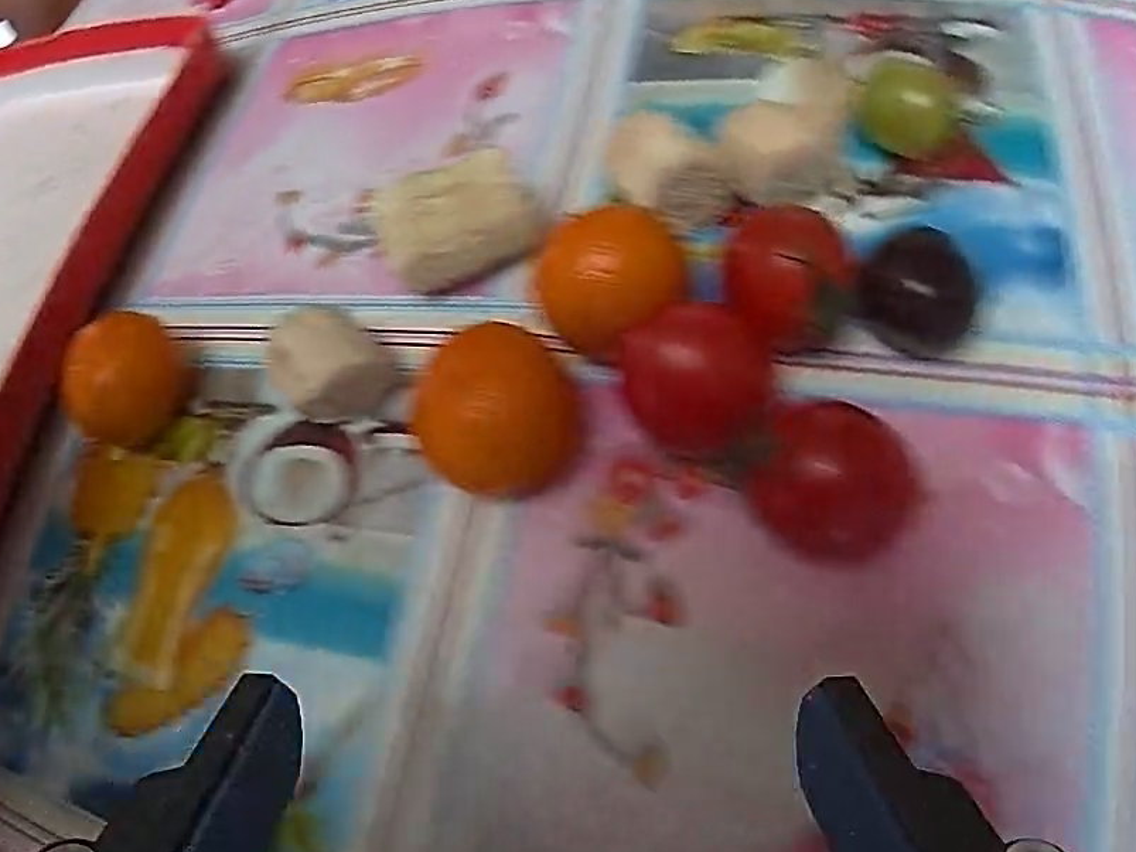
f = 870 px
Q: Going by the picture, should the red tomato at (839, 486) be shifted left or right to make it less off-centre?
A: Left.
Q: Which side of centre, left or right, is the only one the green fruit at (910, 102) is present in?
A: Right.
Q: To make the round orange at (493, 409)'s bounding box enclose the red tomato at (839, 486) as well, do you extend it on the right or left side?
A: Right.
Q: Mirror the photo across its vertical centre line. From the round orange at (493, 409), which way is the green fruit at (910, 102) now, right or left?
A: Left.
